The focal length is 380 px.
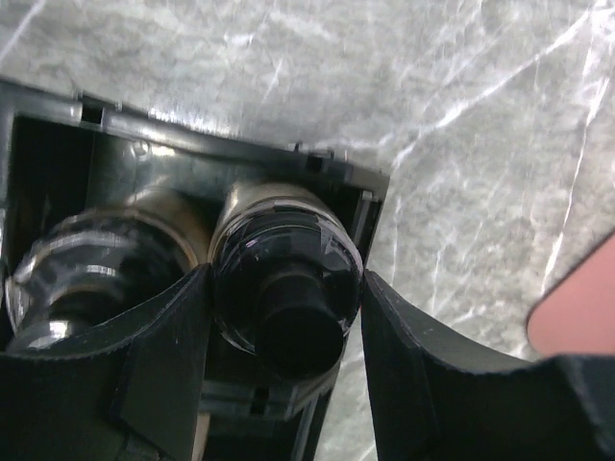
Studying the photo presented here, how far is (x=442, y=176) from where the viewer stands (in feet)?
0.83

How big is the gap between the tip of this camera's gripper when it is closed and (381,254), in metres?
0.12

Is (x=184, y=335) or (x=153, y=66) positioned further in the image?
(x=153, y=66)

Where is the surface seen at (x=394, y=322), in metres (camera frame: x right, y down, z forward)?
(0.021, 0.022, 0.091)

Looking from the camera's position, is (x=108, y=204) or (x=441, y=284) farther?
(x=441, y=284)

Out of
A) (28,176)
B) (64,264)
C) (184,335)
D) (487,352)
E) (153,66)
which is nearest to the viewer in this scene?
(487,352)

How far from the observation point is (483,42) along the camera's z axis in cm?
23.9

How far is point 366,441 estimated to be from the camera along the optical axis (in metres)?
0.29

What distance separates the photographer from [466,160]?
254 mm

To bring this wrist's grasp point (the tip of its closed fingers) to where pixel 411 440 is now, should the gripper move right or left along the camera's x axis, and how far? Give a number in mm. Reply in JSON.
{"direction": "right", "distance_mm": 27}

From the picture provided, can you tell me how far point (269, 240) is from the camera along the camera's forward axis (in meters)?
0.12

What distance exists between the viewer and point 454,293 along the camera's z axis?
0.27 m

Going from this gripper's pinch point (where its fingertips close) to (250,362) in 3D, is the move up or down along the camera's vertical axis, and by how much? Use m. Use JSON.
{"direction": "down", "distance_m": 0.044}

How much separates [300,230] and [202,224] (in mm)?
99

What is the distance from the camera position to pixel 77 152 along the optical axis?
0.20 meters

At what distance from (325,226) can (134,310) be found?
0.217 feet

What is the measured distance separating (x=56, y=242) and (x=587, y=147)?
324mm

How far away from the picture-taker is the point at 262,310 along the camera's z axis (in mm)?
106

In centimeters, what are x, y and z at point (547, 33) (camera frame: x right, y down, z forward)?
(15.8, -13.1, 24.4)

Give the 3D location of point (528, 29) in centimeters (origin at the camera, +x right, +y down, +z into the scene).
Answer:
(14.4, -13.2, 24.2)

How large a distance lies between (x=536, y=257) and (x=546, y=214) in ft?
0.11

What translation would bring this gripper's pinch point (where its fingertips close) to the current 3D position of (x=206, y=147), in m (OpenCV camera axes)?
(-0.035, -0.052, 0.003)

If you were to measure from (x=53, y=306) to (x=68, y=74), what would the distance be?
0.528ft

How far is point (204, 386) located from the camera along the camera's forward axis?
0.17 meters

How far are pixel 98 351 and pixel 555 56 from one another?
30.6 cm

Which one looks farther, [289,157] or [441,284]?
[441,284]

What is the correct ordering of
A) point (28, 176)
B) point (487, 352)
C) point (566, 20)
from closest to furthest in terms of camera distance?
point (487, 352) → point (28, 176) → point (566, 20)
